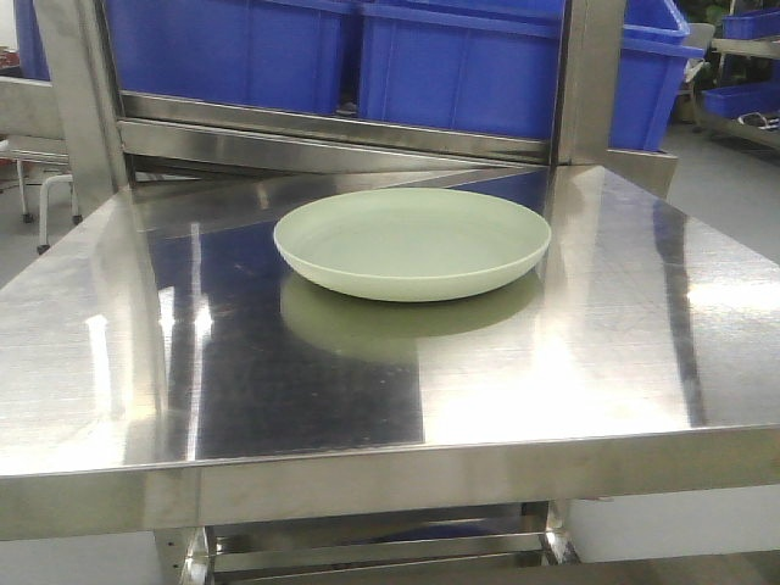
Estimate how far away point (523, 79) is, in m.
0.842
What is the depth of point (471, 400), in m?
0.319
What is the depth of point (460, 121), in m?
0.853
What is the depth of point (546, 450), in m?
0.295
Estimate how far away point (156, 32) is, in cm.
85.5
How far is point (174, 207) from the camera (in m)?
0.790
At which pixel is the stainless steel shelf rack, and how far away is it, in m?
(127, 140), 0.754 m
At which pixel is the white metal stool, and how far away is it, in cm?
(57, 177), 256.9 cm
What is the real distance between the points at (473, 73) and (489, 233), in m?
0.386
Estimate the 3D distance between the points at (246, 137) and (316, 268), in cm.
42.6
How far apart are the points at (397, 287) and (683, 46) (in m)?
0.701
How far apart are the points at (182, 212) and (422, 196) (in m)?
0.372
